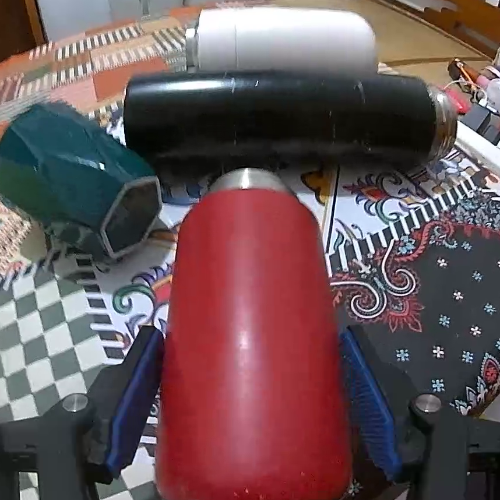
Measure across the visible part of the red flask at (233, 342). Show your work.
True size: about 5.3 cm
Opposite edges: (165, 348), (337, 335)
Size in the image = sqrt((337 - 165)^2 + (348 - 335)^2) = 172 px
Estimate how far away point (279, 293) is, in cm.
10.4
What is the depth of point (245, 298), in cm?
10.1
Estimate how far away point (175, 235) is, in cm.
19.8
